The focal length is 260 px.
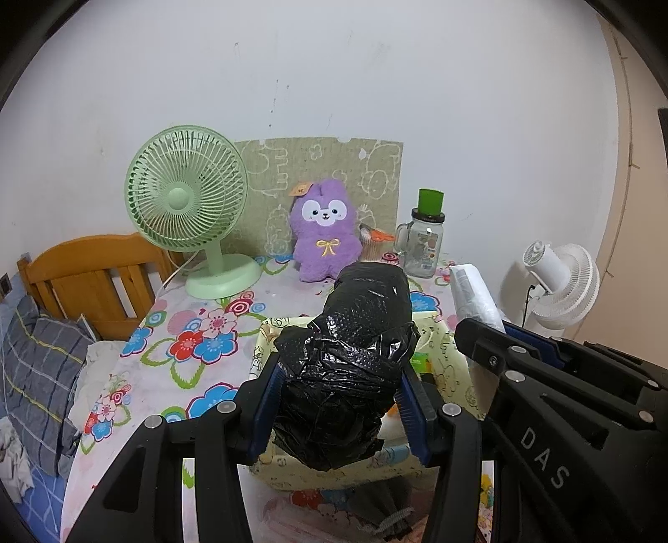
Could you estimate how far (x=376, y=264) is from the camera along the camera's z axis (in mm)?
129

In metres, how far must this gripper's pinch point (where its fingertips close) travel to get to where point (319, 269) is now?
0.381

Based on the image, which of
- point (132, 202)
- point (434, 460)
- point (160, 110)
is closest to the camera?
point (434, 460)

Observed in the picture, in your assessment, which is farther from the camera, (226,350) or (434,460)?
(226,350)

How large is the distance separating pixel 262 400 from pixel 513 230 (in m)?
0.859

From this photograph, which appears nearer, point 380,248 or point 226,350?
point 226,350

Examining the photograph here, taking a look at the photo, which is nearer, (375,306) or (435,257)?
(375,306)

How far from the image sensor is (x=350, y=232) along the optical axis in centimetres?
51.3

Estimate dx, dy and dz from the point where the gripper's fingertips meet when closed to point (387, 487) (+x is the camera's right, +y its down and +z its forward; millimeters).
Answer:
(44, 131, 38)

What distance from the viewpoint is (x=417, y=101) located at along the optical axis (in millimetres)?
455

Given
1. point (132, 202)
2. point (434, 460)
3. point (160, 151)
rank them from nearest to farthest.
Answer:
point (434, 460)
point (160, 151)
point (132, 202)

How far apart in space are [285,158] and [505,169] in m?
0.601

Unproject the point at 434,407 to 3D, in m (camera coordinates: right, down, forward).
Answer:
(0.033, 0.038, 0.076)

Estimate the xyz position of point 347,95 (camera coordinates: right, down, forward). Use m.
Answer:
(0.023, -0.431, 0.441)

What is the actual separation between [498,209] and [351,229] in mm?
472

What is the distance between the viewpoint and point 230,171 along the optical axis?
33.3 centimetres

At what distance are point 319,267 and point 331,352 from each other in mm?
413

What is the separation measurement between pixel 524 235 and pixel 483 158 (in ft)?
1.042

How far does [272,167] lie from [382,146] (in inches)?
10.04

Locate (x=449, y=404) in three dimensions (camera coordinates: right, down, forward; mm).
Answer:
(38, 37, 74)

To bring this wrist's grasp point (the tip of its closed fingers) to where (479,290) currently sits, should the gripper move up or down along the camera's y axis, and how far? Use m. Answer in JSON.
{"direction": "up", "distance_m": 0.035}

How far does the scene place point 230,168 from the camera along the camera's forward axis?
13.06 inches

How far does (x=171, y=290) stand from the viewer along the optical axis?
1.575 feet

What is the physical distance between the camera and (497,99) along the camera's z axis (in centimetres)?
44.0

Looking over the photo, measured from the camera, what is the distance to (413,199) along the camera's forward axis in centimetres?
59.1

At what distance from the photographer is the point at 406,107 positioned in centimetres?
46.4

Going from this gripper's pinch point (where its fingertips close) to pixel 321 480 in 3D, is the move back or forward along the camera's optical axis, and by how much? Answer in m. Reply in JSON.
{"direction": "forward", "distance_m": 0.028}
